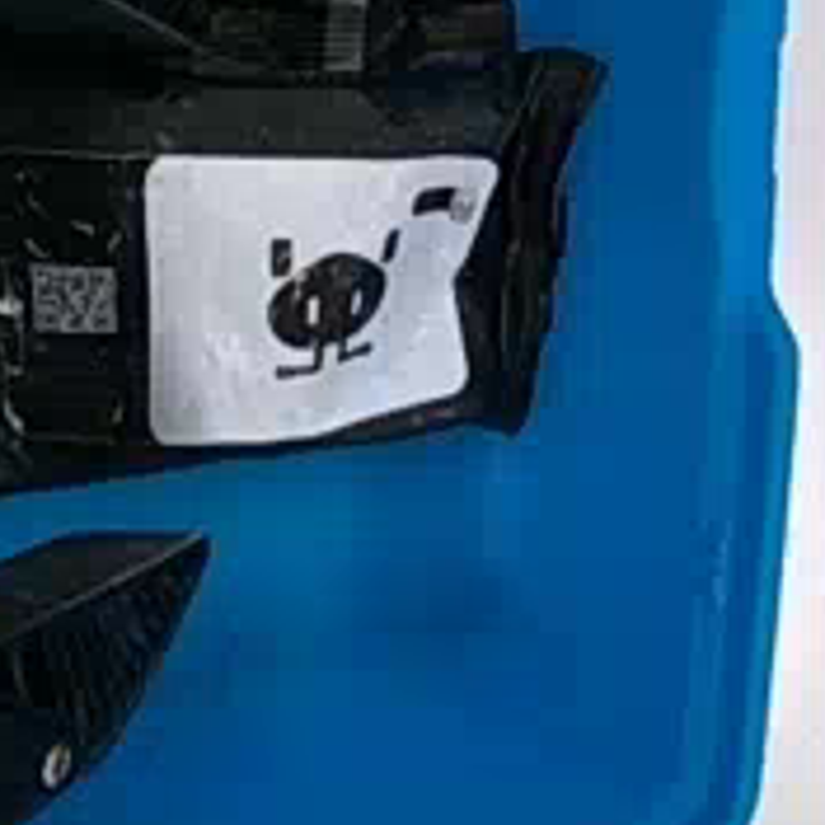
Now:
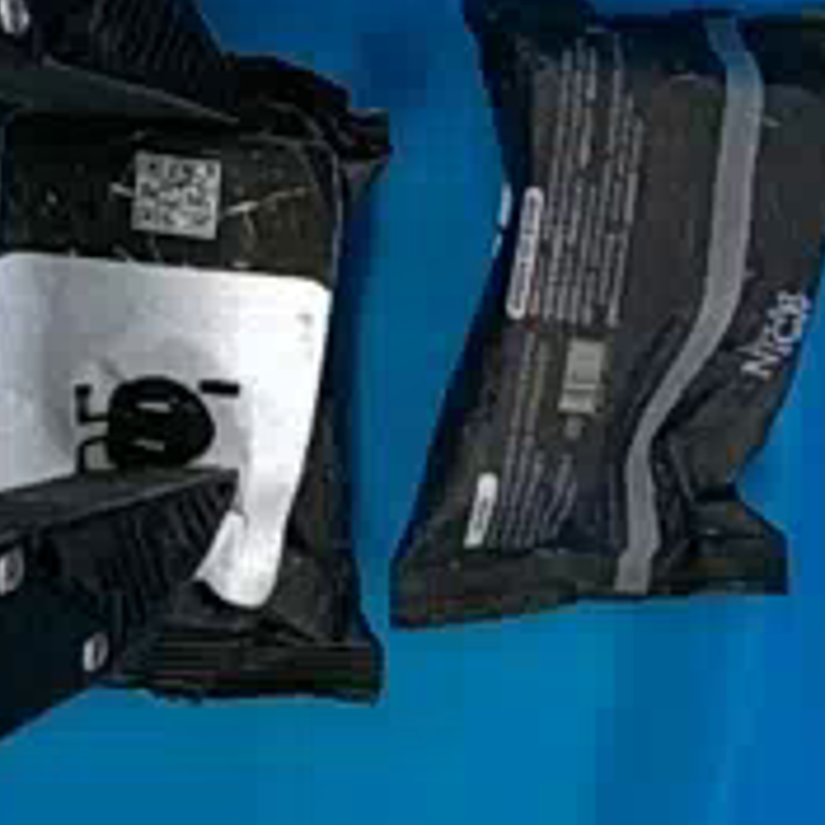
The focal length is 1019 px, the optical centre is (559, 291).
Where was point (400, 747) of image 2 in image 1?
hidden
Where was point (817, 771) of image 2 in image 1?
[588, 264]
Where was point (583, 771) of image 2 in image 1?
hidden
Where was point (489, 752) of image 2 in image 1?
hidden
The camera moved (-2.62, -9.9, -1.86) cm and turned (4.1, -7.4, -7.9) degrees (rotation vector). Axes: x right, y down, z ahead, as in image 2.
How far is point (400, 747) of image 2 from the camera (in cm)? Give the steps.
In image 1: hidden, so can't triangulate
Estimated depth: about 24.1 cm
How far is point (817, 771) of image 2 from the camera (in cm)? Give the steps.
In image 1: (588, 264)
Lens distortion: small
Corrected for the turn = (588, 264) rotated by (-4.1, 7.4, 7.9) degrees = (719, 350)
Parallax in y = 350 - 771 = -421 px
Pixels from centre = 350 - 291 = 59 px
Depth = (focal length * move down - pixels from centre * move ahead) / parallax = (1019 * (-9.9) - 59 * (-1.86)) / (-421) = (-10088.1 - (-109.74)) / (-421) = -9978.36 / (-421) = 23.7 cm
